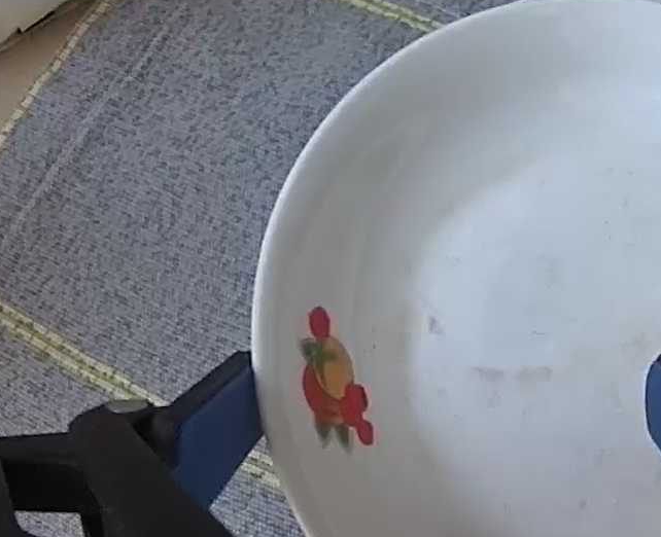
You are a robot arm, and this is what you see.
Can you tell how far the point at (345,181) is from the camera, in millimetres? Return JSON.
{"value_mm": 165}
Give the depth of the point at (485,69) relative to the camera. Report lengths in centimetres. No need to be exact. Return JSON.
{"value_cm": 17}
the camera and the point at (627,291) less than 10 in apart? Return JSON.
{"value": true}
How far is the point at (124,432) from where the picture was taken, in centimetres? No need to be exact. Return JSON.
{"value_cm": 10}
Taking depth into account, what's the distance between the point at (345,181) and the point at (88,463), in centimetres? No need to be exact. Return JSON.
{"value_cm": 9}
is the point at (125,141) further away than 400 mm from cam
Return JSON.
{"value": false}
